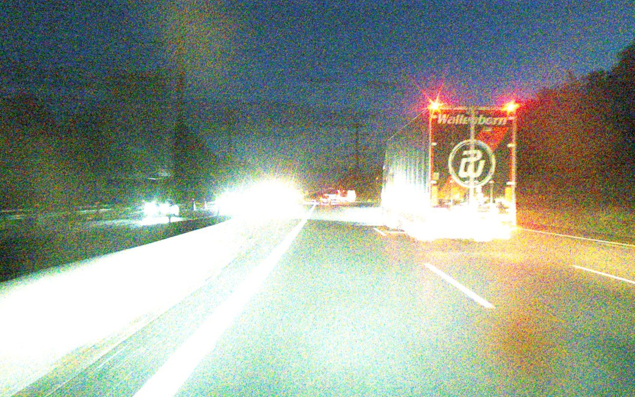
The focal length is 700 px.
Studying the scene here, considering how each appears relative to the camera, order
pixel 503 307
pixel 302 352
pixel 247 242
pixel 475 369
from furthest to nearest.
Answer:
pixel 247 242, pixel 503 307, pixel 302 352, pixel 475 369

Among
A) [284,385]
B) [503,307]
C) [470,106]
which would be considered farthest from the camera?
[470,106]

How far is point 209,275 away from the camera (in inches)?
538

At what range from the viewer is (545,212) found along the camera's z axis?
43.6 meters

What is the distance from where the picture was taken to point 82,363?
6.37 meters

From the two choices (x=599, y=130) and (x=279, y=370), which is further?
(x=599, y=130)

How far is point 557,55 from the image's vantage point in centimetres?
1853

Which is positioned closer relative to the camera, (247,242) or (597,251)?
(597,251)

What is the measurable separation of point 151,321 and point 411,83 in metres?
12.2

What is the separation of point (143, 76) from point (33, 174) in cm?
4884

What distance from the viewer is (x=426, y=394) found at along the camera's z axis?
559 centimetres

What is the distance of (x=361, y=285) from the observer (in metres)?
12.3

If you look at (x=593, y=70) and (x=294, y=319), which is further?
(x=593, y=70)

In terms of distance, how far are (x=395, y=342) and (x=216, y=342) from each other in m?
1.89

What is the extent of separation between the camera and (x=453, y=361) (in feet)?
21.7

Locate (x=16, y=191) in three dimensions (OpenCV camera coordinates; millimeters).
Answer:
(-24573, -531, 58006)

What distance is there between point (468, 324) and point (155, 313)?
4068 mm

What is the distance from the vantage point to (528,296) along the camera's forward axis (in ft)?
36.4

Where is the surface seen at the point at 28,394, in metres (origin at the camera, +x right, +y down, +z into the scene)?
(-2.20, 1.43, 5.44)

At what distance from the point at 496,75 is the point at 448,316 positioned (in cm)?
1131

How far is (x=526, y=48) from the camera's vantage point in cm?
1872

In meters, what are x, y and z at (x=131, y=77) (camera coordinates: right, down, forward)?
(-3.67, -2.27, 13.93)

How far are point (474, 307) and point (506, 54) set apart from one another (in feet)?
35.0
